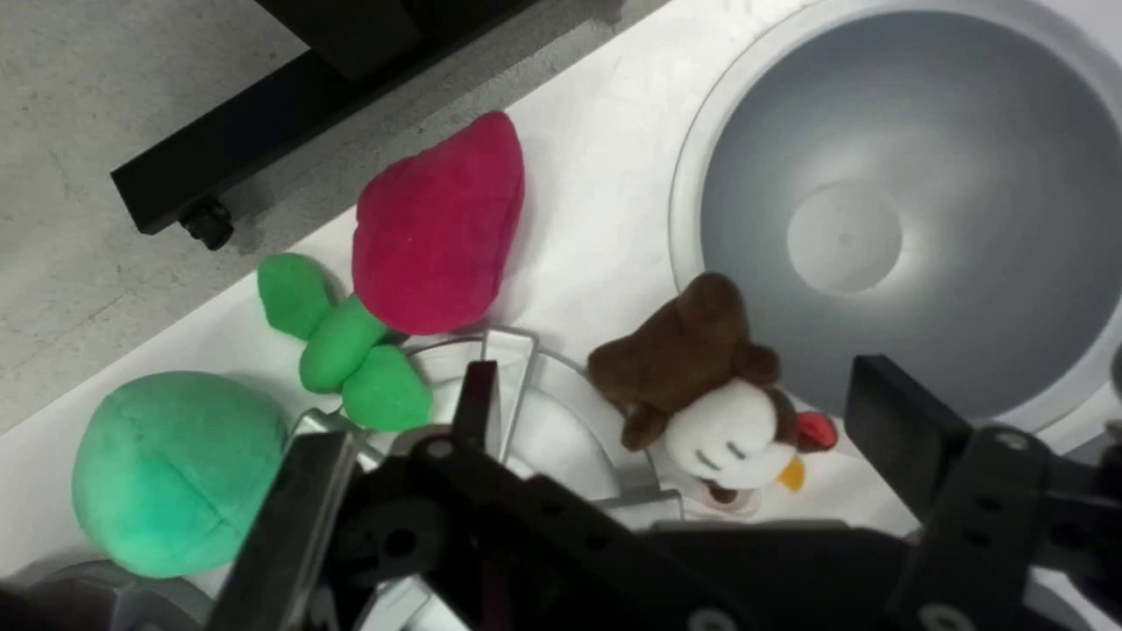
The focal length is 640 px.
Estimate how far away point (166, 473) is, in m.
0.192
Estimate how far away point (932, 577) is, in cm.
7.5
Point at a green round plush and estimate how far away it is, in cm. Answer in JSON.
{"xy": [181, 450], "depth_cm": 19.5}
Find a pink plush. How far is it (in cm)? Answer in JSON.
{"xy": [442, 200], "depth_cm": 20.0}
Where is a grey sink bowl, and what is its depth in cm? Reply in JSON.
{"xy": [898, 195], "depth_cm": 23.8}
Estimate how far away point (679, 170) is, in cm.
23.1
